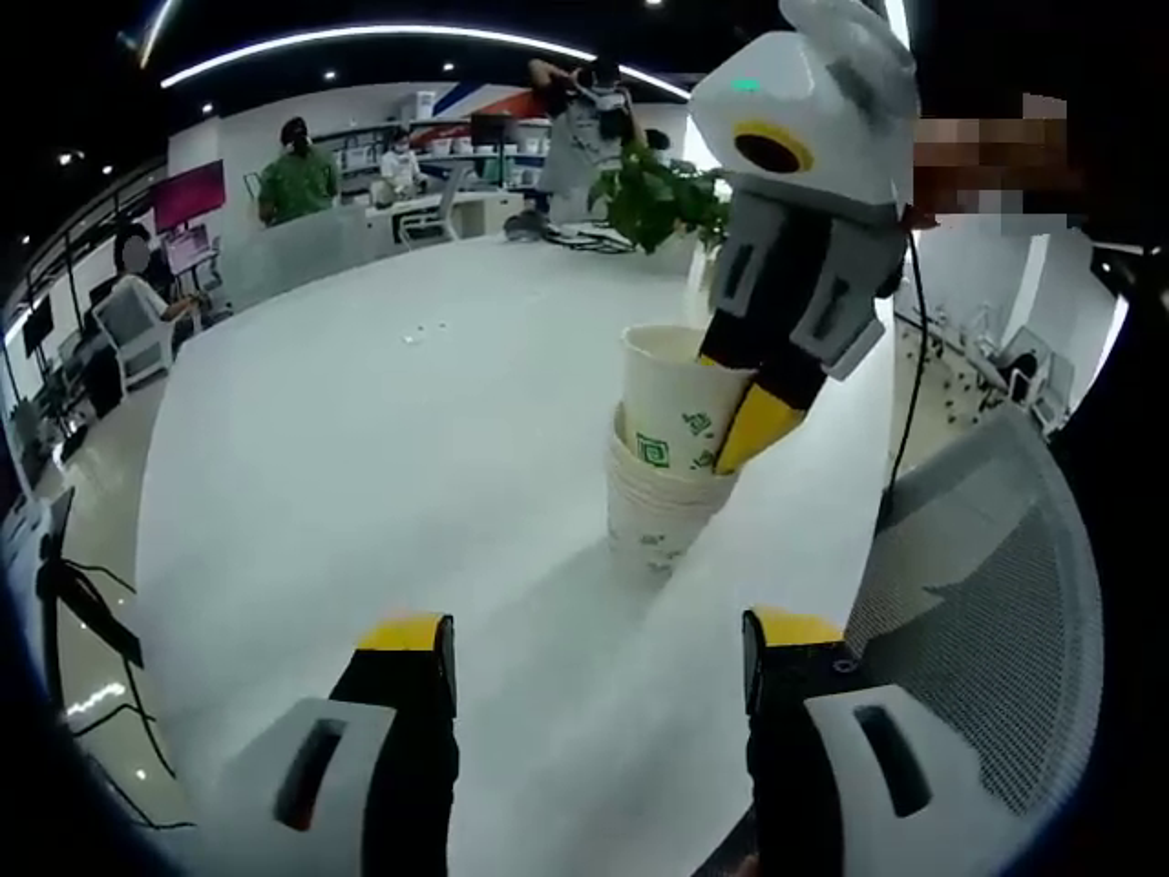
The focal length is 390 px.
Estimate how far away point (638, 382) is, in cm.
18.4
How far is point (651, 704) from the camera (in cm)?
18.1
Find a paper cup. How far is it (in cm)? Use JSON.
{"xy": [680, 401], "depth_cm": 17.5}
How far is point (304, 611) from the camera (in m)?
0.19
